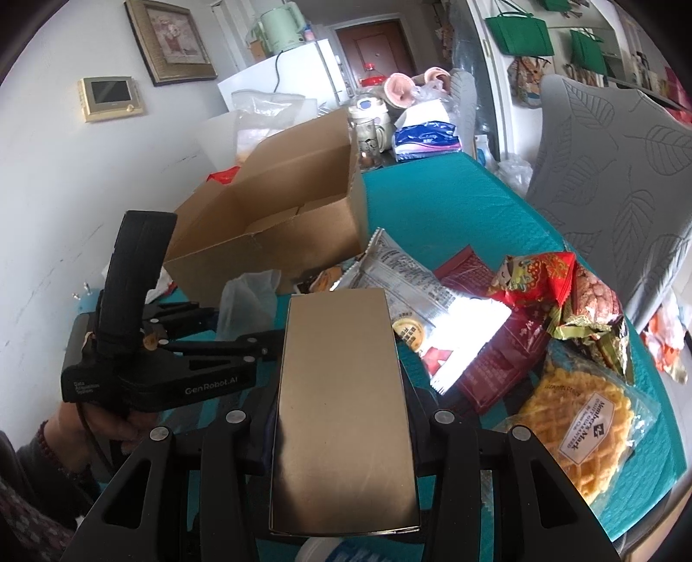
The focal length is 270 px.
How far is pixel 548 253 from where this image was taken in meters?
0.131

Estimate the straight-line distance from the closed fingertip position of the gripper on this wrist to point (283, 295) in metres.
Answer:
0.174

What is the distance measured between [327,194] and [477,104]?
2010mm

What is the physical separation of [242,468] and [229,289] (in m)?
0.145

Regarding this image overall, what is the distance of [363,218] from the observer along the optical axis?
0.303 metres

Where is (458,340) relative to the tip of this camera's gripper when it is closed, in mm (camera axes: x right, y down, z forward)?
(70, -9, 18)

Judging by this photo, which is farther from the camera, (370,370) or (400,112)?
(400,112)

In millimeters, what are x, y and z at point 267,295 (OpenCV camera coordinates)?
(-56, 0, 201)

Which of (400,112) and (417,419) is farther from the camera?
(400,112)

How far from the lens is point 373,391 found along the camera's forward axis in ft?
0.277

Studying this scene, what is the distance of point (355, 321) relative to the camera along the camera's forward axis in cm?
10.7

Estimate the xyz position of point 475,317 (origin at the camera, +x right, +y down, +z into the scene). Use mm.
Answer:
(81, 13, 144)

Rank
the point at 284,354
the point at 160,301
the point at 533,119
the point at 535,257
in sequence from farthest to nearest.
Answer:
the point at 533,119, the point at 160,301, the point at 535,257, the point at 284,354

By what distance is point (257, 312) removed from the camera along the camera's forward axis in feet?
0.627

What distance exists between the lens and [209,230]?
36.9 cm

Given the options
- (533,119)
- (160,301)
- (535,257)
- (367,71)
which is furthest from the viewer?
(533,119)

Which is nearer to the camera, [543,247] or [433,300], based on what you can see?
[433,300]

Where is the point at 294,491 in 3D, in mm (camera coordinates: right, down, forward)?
(-13, 57, 61)

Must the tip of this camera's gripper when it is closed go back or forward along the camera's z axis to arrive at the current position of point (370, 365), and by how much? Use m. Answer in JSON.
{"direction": "back", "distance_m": 0.037}

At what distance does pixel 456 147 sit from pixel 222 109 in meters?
1.129

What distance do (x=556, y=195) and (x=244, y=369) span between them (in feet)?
1.890

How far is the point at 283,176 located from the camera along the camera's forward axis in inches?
16.48

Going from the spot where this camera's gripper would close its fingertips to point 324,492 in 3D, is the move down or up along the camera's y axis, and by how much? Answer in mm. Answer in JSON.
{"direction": "down", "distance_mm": 20}

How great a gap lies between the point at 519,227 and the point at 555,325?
0.602 ft

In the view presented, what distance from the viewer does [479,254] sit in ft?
0.786

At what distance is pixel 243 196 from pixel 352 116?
0.334 m

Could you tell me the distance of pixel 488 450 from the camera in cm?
6.1
